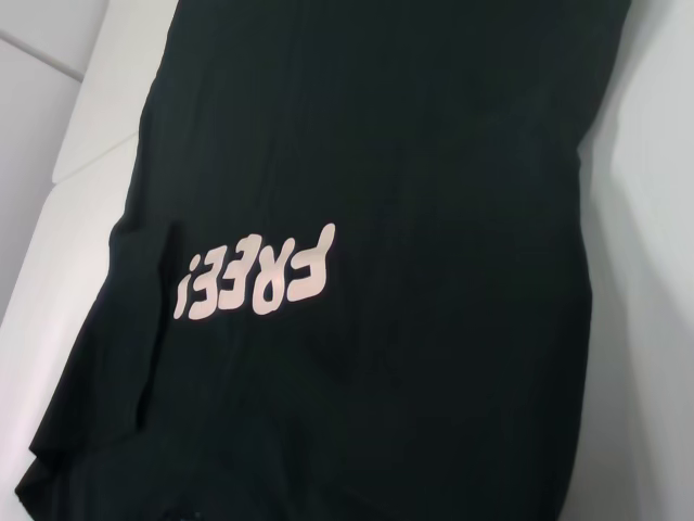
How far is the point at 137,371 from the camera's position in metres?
0.49

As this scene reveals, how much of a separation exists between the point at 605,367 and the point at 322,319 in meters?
0.16

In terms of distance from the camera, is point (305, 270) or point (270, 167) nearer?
point (305, 270)

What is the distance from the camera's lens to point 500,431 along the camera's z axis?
0.833 ft

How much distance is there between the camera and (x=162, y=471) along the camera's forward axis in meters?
0.42

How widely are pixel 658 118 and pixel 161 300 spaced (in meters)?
0.37

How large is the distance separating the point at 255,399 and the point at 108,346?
206mm

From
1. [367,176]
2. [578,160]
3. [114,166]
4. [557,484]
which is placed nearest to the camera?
[557,484]

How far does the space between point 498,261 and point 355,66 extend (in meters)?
0.20

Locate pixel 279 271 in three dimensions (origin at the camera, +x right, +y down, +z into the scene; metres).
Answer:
(-0.046, 0.006, 0.404)

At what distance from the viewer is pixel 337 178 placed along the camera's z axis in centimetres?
39.6

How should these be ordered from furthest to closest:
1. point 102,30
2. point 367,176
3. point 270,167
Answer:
point 102,30 > point 270,167 > point 367,176

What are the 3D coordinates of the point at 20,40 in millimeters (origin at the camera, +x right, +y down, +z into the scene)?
(-454, -302, 903)

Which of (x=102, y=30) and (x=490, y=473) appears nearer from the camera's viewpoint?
(x=490, y=473)

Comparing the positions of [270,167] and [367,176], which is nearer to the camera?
[367,176]

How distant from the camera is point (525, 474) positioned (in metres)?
0.24

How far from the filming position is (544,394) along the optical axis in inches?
9.71

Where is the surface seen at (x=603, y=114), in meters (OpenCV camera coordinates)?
(0.105, -0.062, 0.277)

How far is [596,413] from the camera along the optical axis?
0.23m

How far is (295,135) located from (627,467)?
0.31 m

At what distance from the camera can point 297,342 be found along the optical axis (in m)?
0.37

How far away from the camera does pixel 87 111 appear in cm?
85.6

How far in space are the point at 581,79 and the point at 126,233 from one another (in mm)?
416
